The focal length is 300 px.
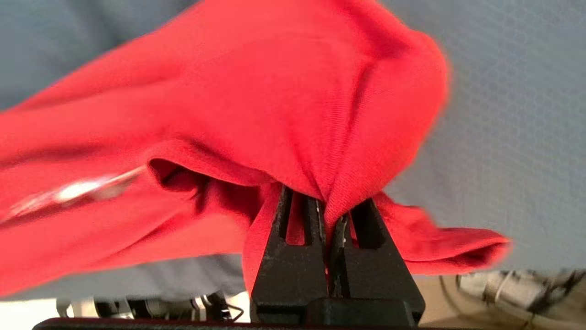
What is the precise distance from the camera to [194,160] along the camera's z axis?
156 mm
